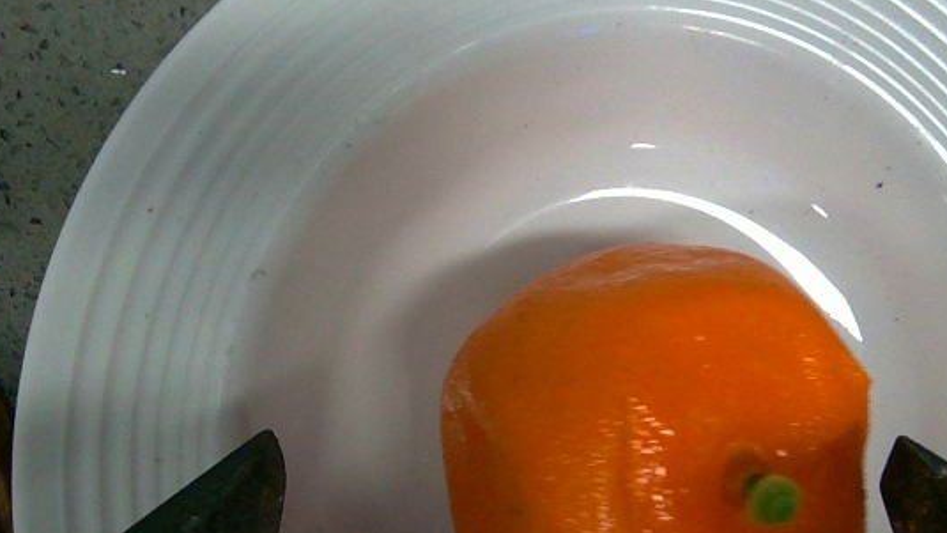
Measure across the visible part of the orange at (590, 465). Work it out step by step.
True size ≈ 5.8 cm
Endpoints: (445, 465), (862, 465)
Size in the image = 862 − 445 = 417 px
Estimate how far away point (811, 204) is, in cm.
15.9
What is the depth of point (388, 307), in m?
0.144
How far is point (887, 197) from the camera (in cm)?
15.7
